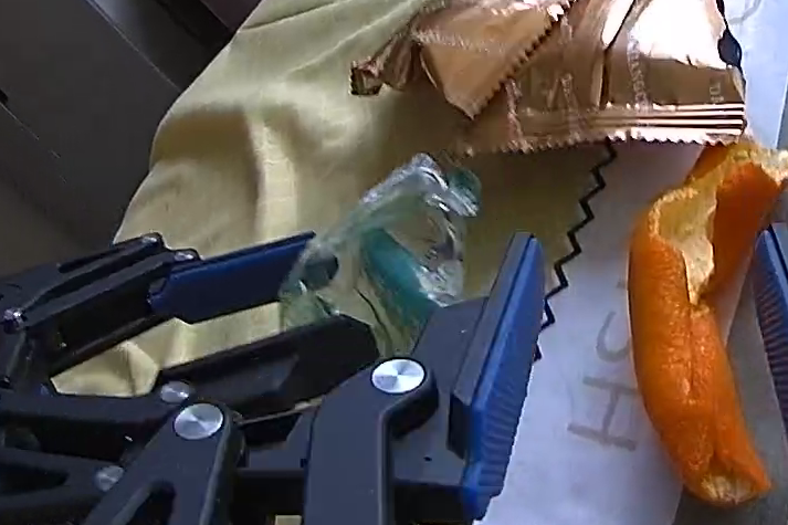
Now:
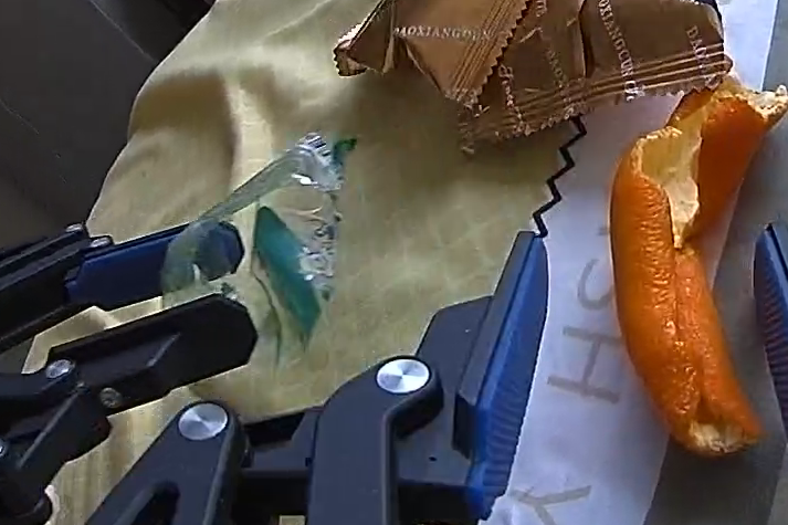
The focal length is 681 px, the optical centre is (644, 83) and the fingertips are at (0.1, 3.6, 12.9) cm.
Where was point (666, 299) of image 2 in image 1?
[681, 359]
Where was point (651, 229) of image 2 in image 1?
[668, 290]
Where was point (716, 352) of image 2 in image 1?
[729, 408]
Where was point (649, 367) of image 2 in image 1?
[665, 422]
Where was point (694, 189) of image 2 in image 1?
[709, 249]
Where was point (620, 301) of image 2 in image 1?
[637, 355]
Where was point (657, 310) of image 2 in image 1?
[673, 368]
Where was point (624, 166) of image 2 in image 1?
[642, 228]
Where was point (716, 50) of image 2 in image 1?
[736, 109]
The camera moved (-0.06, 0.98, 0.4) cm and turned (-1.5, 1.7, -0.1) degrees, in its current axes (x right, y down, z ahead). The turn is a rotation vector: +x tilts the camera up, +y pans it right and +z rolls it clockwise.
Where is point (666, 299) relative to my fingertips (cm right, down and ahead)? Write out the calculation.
Match in image 1: (681, 359)
Lens distortion: too large to triangulate
Estimated depth ≈ 11.8 cm
Right of the camera ≈ 0.4 cm
Down from the camera ≈ 3.9 cm
Offset = (right, down, depth) - fingertips = (0.4, 3.9, 11.8) - (0.1, 3.6, 12.9) = (0.3, 0.3, -1.1) cm
Would closing now pinch that exact spot? yes
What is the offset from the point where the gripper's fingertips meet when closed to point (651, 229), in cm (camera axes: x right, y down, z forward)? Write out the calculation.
Match in image 1: (668, 290)
Lens distortion: too large to triangulate
Estimated depth ≈ 12.6 cm
Right of the camera = (x - centre x) * depth / focal length = (651 - 644) * 12.6 / 681 = 0.1 cm
Down from the camera = (y - centre y) * depth / focal length = (229 - 83) * 12.6 / 681 = 2.7 cm
Offset = (right, down, depth) - fingertips = (0.1, 2.7, 12.6) - (0.1, 3.6, 12.9) = (0.0, -0.9, -0.3) cm
Would closing now pinch that exact spot? yes
